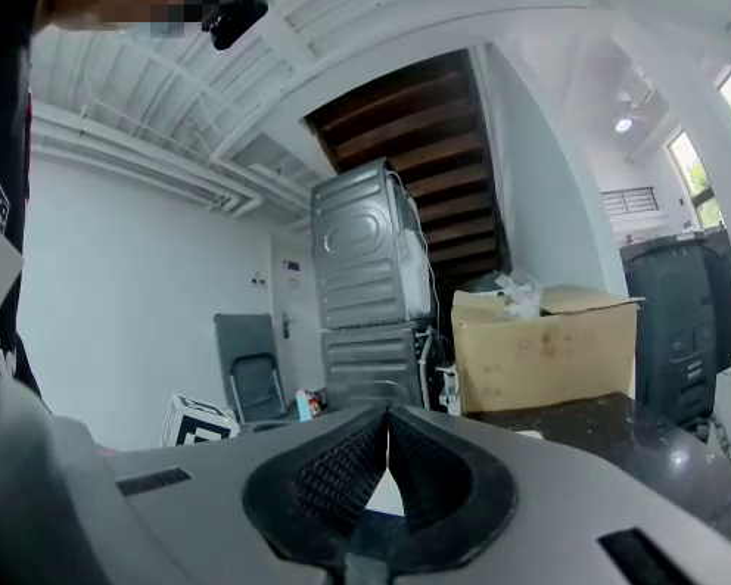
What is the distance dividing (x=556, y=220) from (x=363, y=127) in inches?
59.68

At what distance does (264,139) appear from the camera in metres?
1.664

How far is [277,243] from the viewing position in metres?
2.683

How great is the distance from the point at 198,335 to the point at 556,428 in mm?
2345

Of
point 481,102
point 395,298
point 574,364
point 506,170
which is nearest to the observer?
point 574,364

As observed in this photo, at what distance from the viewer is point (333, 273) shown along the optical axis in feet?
3.673

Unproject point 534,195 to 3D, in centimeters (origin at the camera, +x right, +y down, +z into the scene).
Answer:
(101.5, -60.7, 106.4)

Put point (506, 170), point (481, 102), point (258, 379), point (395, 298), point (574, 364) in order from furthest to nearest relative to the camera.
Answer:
point (258, 379) → point (506, 170) → point (481, 102) → point (395, 298) → point (574, 364)

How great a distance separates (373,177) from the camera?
3.438 feet

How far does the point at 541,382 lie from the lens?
0.470 metres

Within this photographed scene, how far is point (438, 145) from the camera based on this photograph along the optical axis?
59.71 inches

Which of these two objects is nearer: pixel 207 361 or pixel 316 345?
pixel 207 361

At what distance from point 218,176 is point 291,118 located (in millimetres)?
812

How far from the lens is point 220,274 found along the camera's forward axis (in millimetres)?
2026

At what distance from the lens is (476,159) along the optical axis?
1.537 metres

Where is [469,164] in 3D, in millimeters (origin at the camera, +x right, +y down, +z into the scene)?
(849, -1094, 1592)

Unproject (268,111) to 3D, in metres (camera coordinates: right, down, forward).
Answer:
(-0.673, -1.184, 1.199)

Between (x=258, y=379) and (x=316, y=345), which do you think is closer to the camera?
(x=258, y=379)

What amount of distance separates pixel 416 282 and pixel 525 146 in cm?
107.7

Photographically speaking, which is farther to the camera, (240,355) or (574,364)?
(240,355)

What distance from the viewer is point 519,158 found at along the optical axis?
1127 millimetres

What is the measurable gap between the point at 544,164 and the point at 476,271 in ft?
5.283

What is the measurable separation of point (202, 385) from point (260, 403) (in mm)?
534
